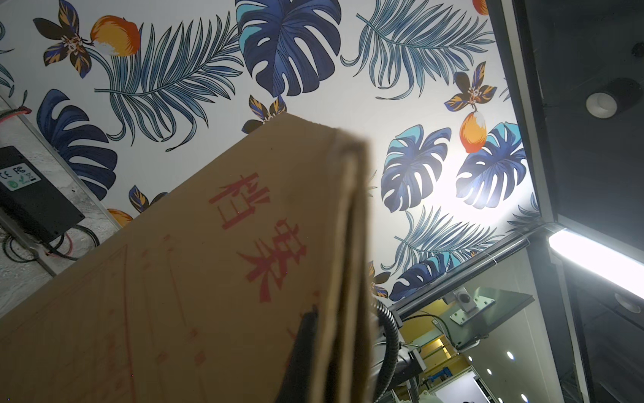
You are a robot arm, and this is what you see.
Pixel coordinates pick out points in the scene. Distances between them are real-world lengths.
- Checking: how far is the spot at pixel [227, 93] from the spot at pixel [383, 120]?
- 0.358 m
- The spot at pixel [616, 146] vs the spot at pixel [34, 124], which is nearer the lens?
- I'd say the spot at pixel [34, 124].
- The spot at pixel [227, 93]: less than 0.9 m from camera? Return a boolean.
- True
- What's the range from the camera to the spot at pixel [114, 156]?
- The camera is 0.554 m from the spot at pixel [114, 156].
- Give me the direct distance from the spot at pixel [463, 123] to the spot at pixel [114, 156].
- It's about 0.817 m.
